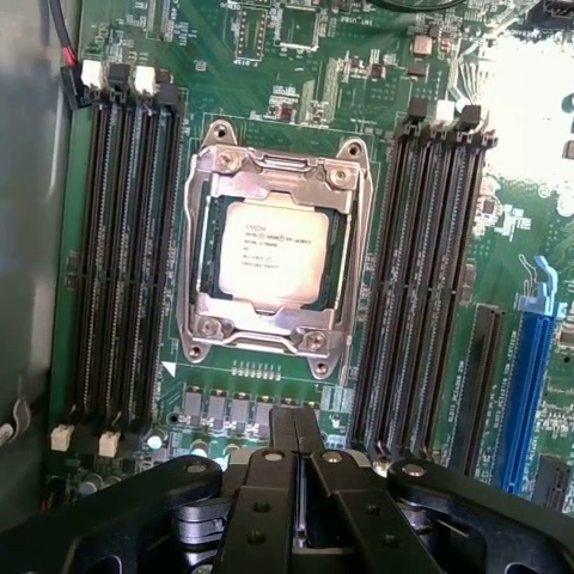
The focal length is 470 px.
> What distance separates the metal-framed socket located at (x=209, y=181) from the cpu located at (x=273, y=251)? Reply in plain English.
Approximately 3.9 centimetres.
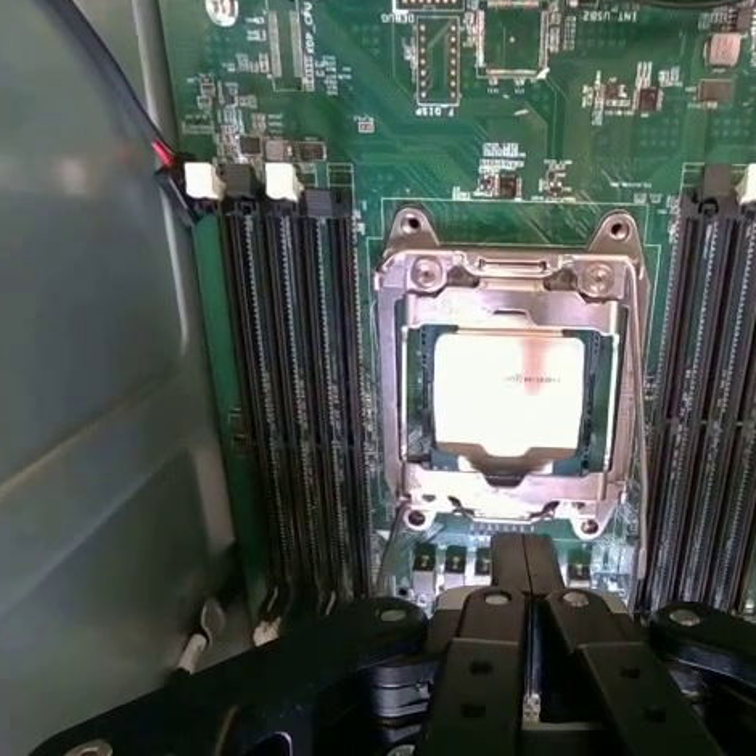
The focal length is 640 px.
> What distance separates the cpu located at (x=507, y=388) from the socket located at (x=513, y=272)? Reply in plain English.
Approximately 3.3 centimetres.
